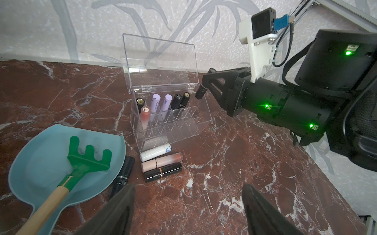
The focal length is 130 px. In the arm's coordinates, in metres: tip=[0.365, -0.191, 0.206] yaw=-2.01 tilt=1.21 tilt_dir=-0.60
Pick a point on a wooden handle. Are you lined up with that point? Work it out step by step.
Wooden handle: at (48, 206)
Where the gripper would land if it went straight down: (145, 219)
Error right in the picture ≈ -0.130 m
Error up in the picture ≈ 0.005 m
Picture right, in the arm's axes = (cos(yaw), sin(yaw)) = (cos(-2.01), sin(-2.01)) = (-0.425, -0.905)
Picture up, in the arm's axes = (-sin(yaw), cos(yaw)) = (0.905, -0.425)
Move = error right × picture right + error up × picture up = -0.130 × (-0.425, -0.905) + 0.005 × (0.905, -0.425) = (0.060, 0.116) m
Goal = tip + move = (0.365, -0.191) + (0.060, 0.116) = (0.425, -0.075) m
Length of the move = √(0.060² + 0.116²) = 0.131 m
Lined up (within 0.02 m)? 0.131 ≥ 0.02, so no
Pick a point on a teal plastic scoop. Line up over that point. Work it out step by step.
Teal plastic scoop: at (37, 150)
Where the gripper would land if it went straight down: (145, 219)
Error right in the picture ≈ -0.199 m
Error up in the picture ≈ 0.083 m
Picture right, in the arm's axes = (cos(yaw), sin(yaw)) = (cos(-2.01), sin(-2.01)) = (-0.425, -0.905)
Picture up, in the arm's axes = (-sin(yaw), cos(yaw)) = (0.905, -0.425)
Move = error right × picture right + error up × picture up = -0.199 × (-0.425, -0.905) + 0.083 × (0.905, -0.425) = (0.160, 0.145) m
Goal = tip + move = (0.365, -0.191) + (0.160, 0.145) = (0.525, -0.046) m
Length of the move = √(0.160² + 0.145²) = 0.216 m
Lined up to begin with (within 0.02 m)? 0.216 ≥ 0.02, so no
